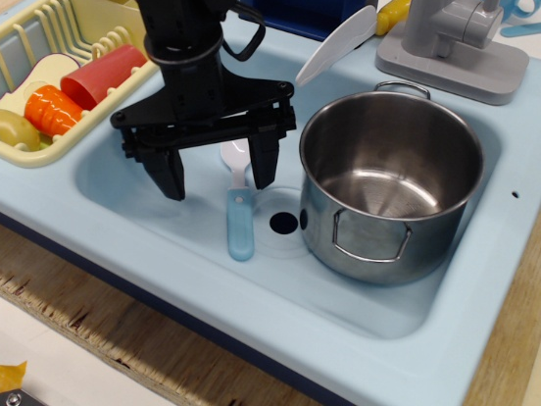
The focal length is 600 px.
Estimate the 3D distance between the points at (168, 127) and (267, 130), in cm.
5.9
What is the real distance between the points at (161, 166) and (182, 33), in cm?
9.1
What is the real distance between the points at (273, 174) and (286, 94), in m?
0.056
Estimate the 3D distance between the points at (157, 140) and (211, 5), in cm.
9.8
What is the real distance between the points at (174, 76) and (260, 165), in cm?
8.0
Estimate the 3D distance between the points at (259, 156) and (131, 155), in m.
0.075
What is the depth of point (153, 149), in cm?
33.5
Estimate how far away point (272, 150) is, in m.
0.341
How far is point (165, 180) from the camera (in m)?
0.355
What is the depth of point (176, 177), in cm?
36.7
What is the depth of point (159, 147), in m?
0.338
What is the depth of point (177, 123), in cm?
32.5
